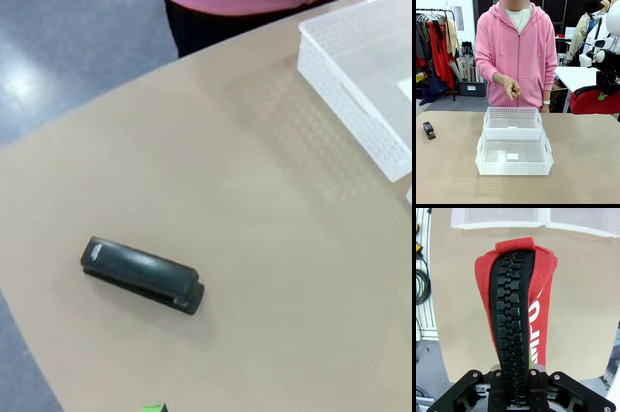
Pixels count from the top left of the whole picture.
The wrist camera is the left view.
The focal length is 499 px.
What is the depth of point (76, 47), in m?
1.639
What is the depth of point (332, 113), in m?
0.587
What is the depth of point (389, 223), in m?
0.551
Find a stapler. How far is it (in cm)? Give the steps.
Position in the image: (143, 273)
Endpoints: (86, 249), (202, 295)
Apparent size = √((202 - 86)² + (295 - 249)²) = 125 px
Real size ≈ 11.9 cm
Distance = focal length · real size / apparent size = 499 · 11.9 / 125 = 47.5 cm
